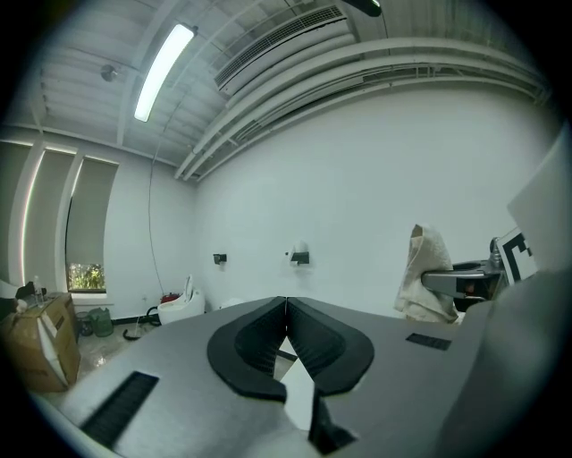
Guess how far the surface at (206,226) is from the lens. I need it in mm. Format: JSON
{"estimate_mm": 2114}
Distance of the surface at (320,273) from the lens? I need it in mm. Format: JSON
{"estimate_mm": 1060}
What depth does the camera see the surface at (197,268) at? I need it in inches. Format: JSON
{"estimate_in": 86.5}
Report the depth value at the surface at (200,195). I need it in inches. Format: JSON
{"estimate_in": 94.1}
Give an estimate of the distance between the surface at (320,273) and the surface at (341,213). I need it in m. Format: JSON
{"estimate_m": 0.515}
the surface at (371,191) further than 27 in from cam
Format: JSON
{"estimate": true}
